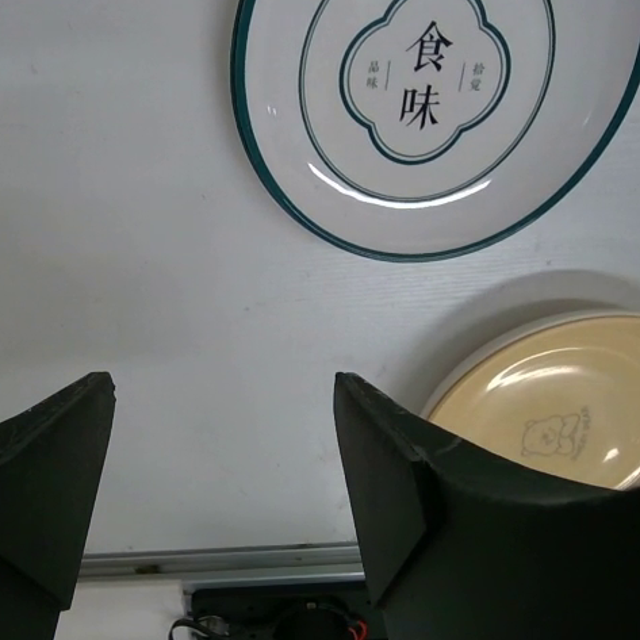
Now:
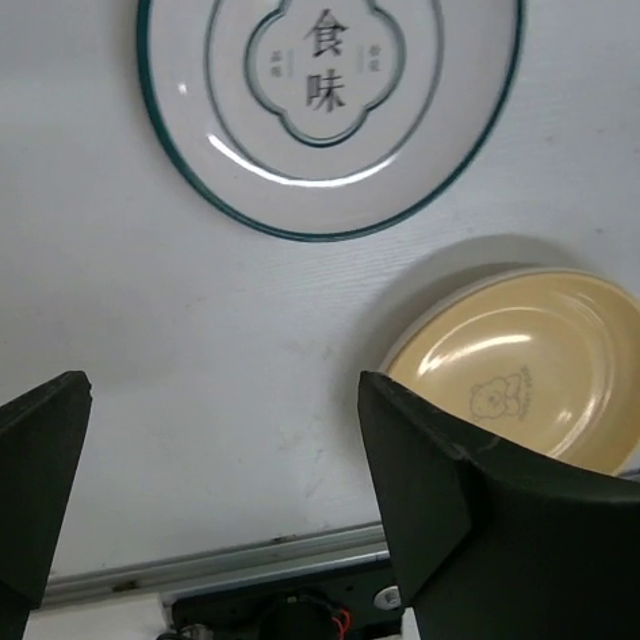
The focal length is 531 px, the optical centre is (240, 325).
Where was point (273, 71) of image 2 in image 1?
[369, 81]
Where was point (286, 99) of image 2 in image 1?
[378, 112]
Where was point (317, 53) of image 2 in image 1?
[417, 67]
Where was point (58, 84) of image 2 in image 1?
[146, 76]
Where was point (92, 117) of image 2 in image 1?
[176, 112]
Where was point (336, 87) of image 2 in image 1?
[431, 103]
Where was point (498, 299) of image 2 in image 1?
[569, 338]
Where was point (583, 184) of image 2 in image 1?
out of view
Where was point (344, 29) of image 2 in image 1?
[448, 43]
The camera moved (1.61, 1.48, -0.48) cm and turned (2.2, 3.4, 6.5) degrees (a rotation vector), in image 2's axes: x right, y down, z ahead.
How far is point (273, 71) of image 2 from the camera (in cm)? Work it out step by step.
Same point in image 1: (369, 81)
Lens distortion: small
Without the rotation = (369, 81) rotated by (-2.2, -3.4, -6.5) degrees = (308, 97)
Disparity in x = 308 - 273 = 35 px
Pixels from centre = 308 - 240 = 68 px
Depth = (focal length * move right - pixels from centre * move ahead) / disparity = (531 * 1.61 - 68 * (-0.48)) / 35 = (854.91 - (-32.64)) / 35 = 887.55 / 35 = 25.4 cm
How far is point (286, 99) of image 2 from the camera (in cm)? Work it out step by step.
Same point in image 1: (378, 112)
Lens distortion: small
Without the rotation = (378, 112) rotated by (-2.2, -3.4, -6.5) degrees = (320, 126)
Disparity in x = 320 - 286 = 34 px
Pixels from centre = 320 - 240 = 80 px
Depth = (focal length * move right - pixels from centre * move ahead) / disparity = (531 * 1.61 - 80 * (-0.48)) / 34 = (854.91 - (-38.4)) / 34 = 893.31 / 34 = 26.3 cm
